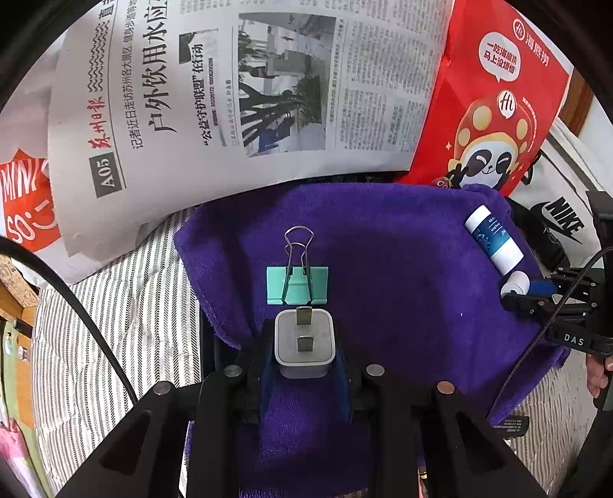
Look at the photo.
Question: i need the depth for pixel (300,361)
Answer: 3.6 inches.

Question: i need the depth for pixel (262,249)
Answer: 7.0 inches.

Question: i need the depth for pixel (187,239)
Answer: 5.8 inches.

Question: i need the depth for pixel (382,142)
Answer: 6.4 inches.

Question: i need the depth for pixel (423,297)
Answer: 6.7 inches.

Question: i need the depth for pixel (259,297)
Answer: 6.3 inches.

